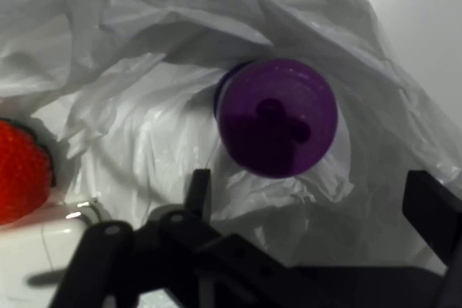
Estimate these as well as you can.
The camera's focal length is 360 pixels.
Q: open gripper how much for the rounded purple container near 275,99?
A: about 4.3 centimetres
